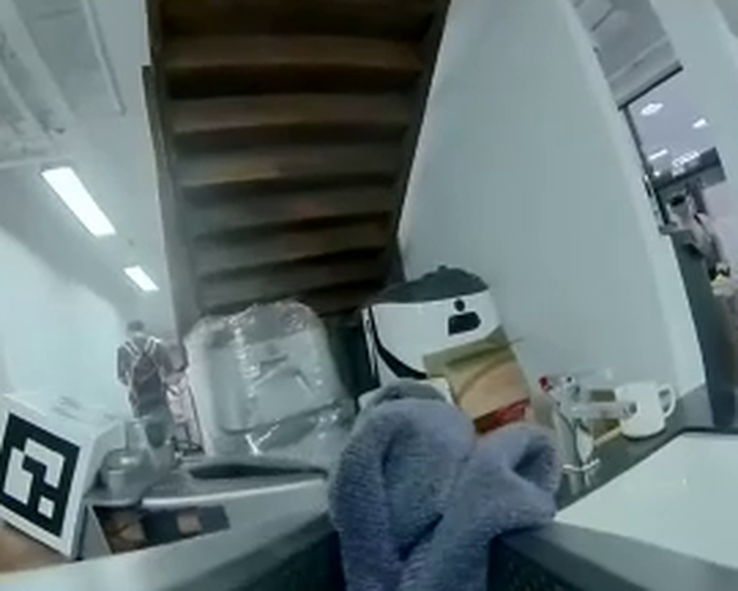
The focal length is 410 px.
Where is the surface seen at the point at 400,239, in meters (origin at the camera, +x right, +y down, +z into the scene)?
(0.195, -0.357, 2.595)

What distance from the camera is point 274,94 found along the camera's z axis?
180.6cm

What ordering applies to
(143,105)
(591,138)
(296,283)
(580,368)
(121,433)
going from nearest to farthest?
(121,433)
(591,138)
(580,368)
(143,105)
(296,283)

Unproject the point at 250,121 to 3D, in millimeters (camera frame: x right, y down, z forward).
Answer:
(-538, -768, 1758)

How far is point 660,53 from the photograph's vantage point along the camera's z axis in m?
5.345

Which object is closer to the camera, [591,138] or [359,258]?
[591,138]

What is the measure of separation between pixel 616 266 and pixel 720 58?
122.5cm

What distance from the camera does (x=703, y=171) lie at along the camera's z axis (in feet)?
17.016

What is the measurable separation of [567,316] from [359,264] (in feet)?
5.038

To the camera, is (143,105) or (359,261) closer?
(143,105)

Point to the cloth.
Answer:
[427,537]

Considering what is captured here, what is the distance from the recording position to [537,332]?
5.363 ft

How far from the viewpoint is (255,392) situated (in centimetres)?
146.3

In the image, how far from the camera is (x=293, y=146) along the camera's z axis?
2.032m

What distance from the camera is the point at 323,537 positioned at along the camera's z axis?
0.284 ft

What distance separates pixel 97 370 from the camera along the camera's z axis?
370.6 cm

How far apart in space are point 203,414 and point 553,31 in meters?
1.913

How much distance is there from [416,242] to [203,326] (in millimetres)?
1354
